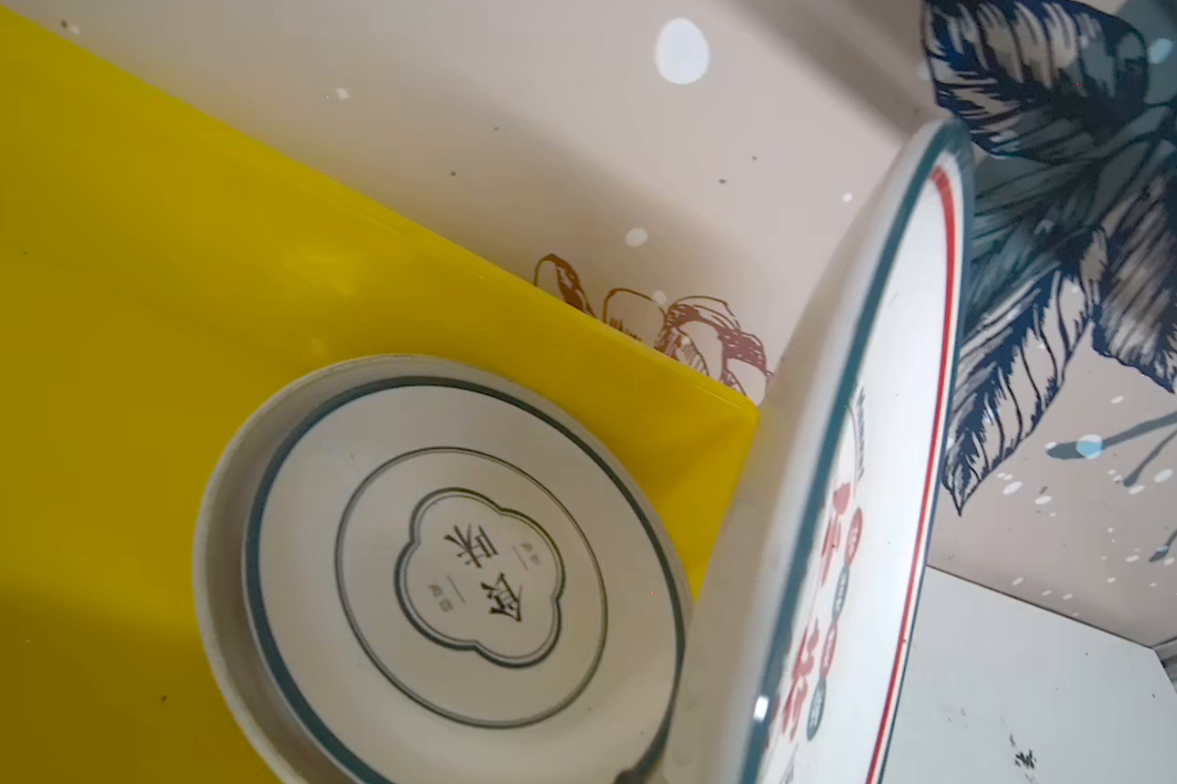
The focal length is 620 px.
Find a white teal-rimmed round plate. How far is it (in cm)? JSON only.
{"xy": [446, 615], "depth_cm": 22.8}
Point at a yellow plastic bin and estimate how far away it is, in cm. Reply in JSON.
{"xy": [69, 269], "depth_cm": 26.6}
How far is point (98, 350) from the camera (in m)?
0.256
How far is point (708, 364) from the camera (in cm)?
38.3
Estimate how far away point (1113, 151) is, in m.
0.303
